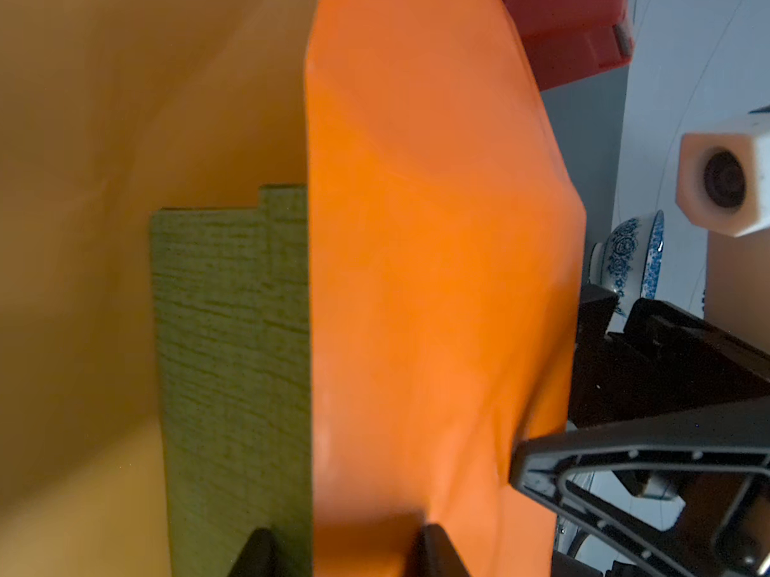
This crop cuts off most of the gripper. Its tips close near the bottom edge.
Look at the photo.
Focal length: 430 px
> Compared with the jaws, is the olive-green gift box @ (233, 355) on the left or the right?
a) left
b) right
a
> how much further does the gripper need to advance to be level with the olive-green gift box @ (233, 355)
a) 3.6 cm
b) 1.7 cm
b
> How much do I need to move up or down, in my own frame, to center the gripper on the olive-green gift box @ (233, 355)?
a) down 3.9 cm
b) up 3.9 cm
b
